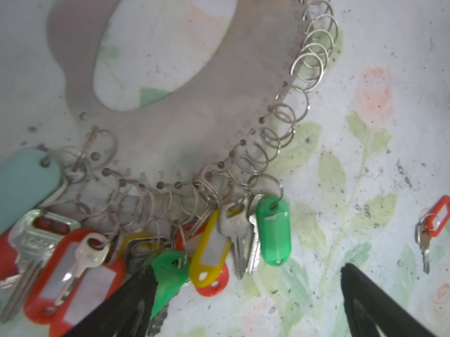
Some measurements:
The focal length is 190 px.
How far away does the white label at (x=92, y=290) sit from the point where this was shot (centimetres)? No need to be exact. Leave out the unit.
10
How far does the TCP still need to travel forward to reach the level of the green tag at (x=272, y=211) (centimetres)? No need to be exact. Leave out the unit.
4
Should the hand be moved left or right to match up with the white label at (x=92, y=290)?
left
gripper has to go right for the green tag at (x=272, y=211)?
Yes
